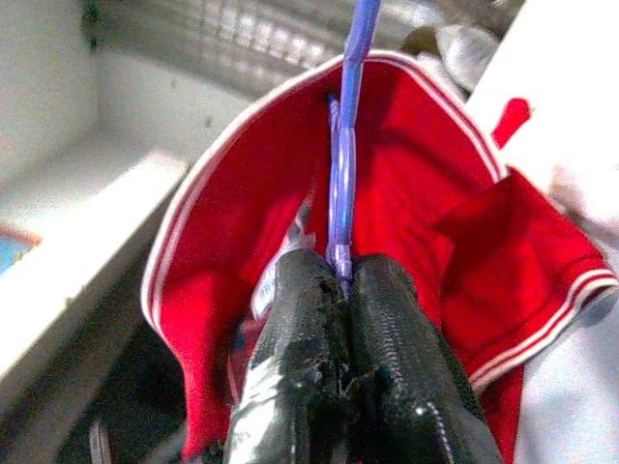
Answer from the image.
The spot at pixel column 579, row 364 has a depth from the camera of 7 in.
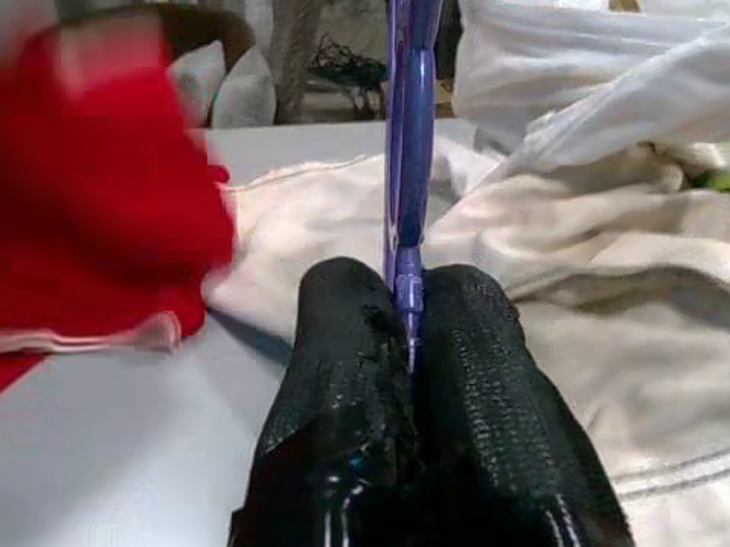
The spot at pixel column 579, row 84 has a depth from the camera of 12 in.
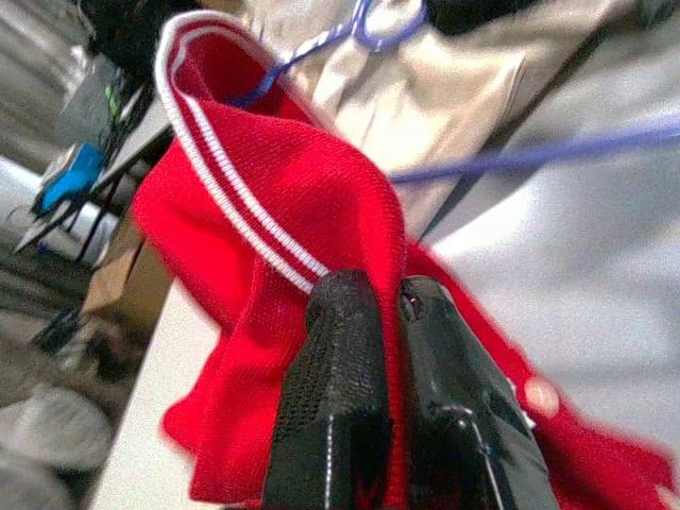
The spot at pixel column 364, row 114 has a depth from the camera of 15 in.
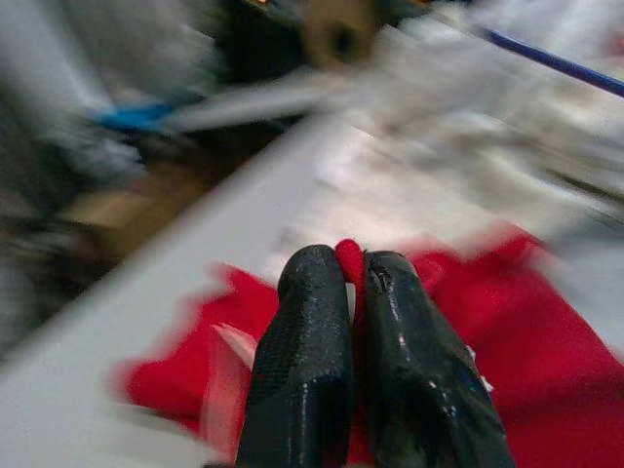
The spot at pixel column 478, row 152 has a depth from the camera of 15 in.
